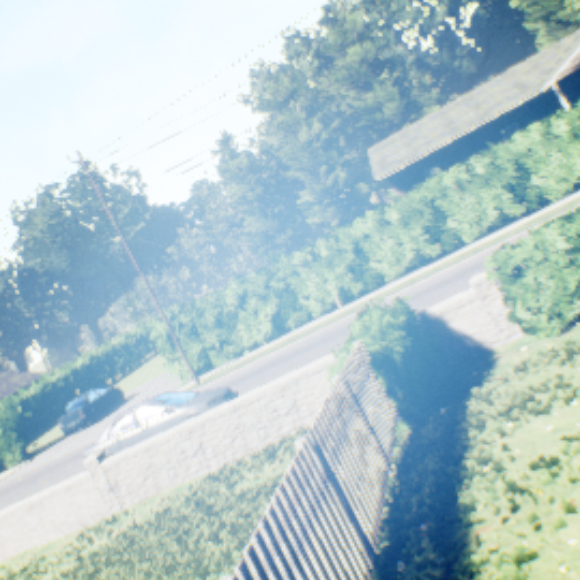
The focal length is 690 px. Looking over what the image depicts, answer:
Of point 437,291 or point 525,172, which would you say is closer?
point 437,291

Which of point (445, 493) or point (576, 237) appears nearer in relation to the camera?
point (445, 493)

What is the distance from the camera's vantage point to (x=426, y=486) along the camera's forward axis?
758 centimetres

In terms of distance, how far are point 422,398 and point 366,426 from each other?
2.67 meters

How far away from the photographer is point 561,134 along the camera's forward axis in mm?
28200

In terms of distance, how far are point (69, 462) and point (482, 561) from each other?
26010 mm

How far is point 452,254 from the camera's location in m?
29.6

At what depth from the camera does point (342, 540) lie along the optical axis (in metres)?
6.00

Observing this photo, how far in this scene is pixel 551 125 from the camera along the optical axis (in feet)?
93.3

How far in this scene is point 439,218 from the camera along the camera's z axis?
2976cm

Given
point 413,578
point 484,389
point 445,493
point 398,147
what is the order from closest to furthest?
point 413,578 → point 445,493 → point 484,389 → point 398,147

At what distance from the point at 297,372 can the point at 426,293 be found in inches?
406

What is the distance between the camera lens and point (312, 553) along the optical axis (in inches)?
207

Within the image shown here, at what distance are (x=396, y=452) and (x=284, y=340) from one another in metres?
20.8

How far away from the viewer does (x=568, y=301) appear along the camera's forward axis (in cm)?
1320

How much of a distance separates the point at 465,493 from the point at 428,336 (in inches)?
309

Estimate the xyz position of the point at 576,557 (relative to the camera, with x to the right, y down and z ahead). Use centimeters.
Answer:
(183, 170, 507)

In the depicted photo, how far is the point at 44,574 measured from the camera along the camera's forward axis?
14.7m

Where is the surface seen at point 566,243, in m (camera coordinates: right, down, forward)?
(4.81, -0.91, 12.92)

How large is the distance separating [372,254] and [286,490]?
84.5 ft

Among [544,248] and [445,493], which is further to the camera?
[544,248]

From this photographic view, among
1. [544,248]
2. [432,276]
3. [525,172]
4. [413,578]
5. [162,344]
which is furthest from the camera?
[162,344]

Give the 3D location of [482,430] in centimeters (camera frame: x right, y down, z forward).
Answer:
(222, 160, 883)
